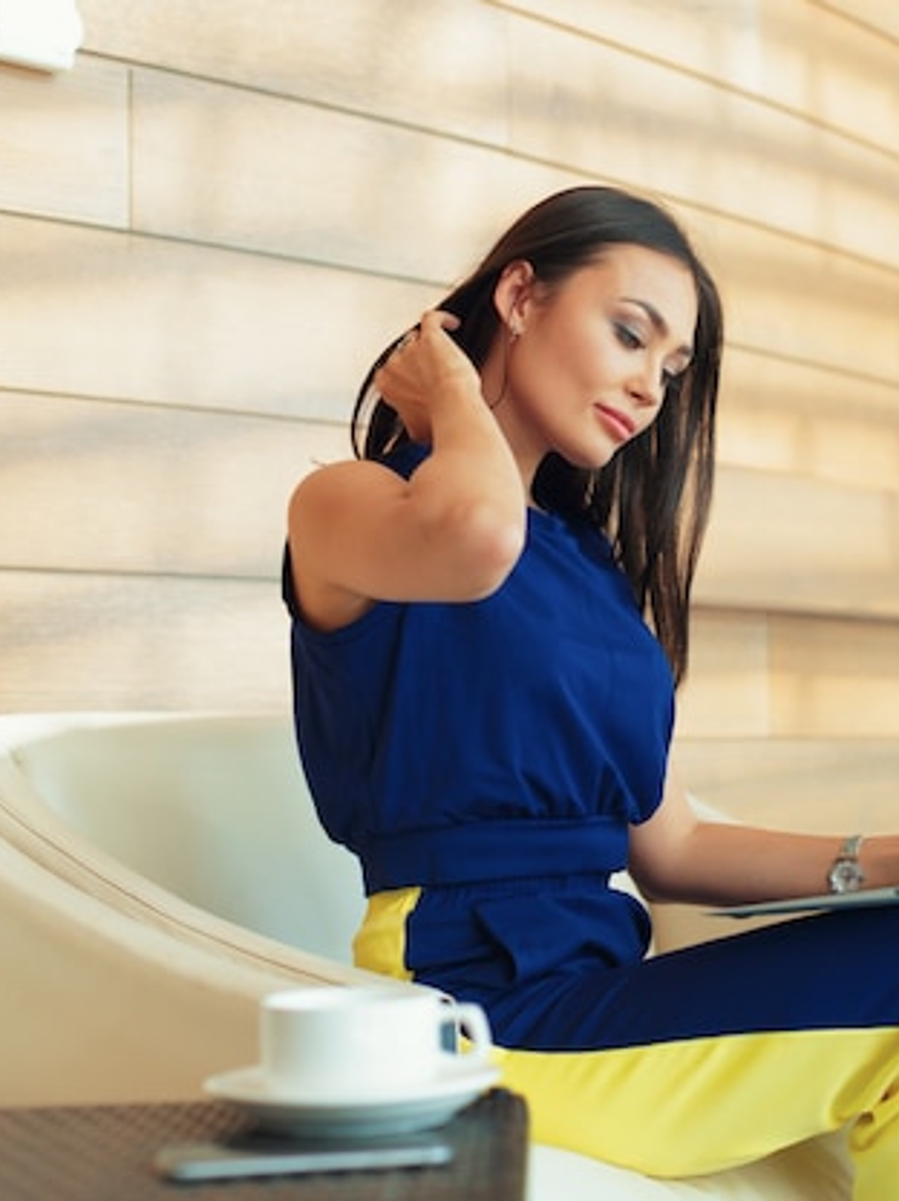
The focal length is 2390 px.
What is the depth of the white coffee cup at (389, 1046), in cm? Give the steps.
Endpoints: (261, 1043), (490, 1032)
Physical size ≈ 10.9 cm
Size in the image = √((490 - 261)² + (1043 - 1032)²) = 229 px
Distance from the camera = focal length · physical size / size in the image = 2390 · 10.9 / 229 = 113.8 cm
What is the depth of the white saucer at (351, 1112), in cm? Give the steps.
Endpoints: (206, 1090), (497, 1082)
Physical size ≈ 13.7 cm
Size in the image = √((497 - 206)² + (1090 - 1082)²) = 291 px
Distance from the camera = focal length · physical size / size in the image = 2390 · 13.7 / 291 = 112.5 cm
